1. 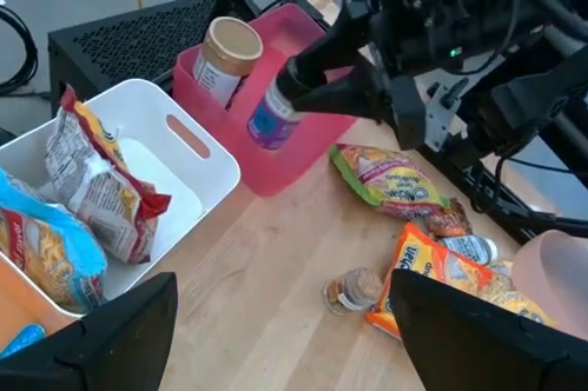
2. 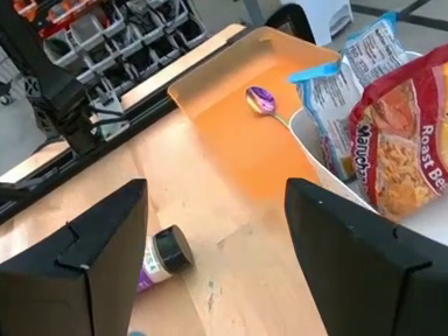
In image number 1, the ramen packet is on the left.
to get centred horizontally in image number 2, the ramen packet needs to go left.
